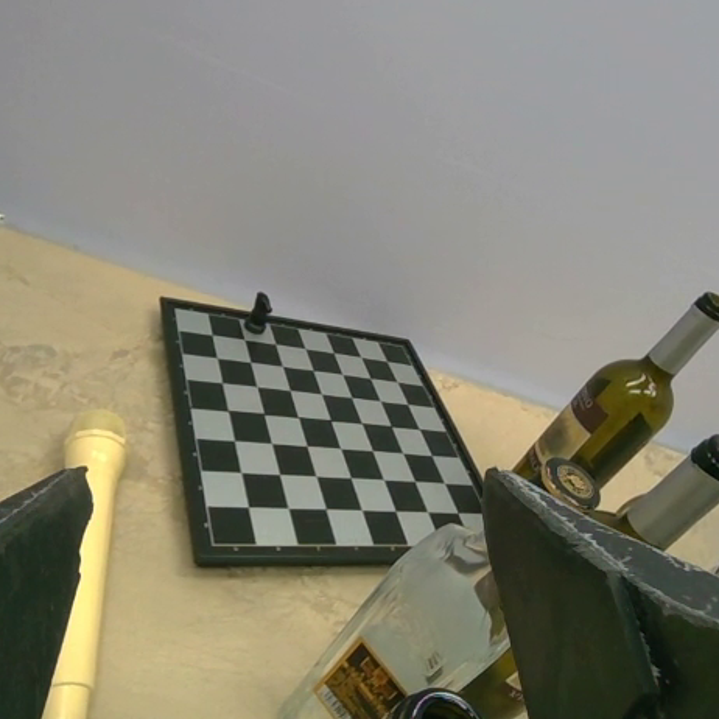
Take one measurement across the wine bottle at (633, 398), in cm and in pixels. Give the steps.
Real size ~ 6.9 cm
Opposite edges: (601, 369), (662, 425)
Size in the image = sqrt((662 - 601)**2 + (425 - 369)**2) = 83 px
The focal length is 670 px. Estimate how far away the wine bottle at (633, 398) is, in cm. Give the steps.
Distance from the camera = focal length * real size / size in the image = 670 * 6.9 / 83 = 55.7 cm
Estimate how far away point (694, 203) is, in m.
0.745
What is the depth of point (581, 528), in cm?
10.7
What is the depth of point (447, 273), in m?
0.793
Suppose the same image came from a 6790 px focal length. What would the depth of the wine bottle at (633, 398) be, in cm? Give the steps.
Distance from the camera = focal length * real size / size in the image = 6790 * 6.9 / 83 = 564.5 cm
